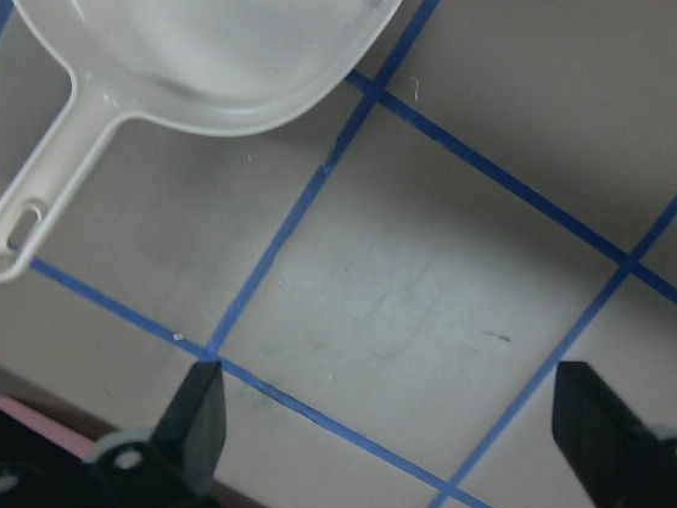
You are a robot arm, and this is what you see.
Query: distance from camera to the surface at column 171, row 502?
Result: 0.088 metres
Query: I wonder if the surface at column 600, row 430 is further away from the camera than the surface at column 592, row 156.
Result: no
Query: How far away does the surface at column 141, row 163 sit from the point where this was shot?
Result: 0.402 metres
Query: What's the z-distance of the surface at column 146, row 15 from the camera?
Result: 0.377 metres
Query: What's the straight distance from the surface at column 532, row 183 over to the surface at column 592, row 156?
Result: 0.048 metres
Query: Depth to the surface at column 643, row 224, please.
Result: 0.425 metres
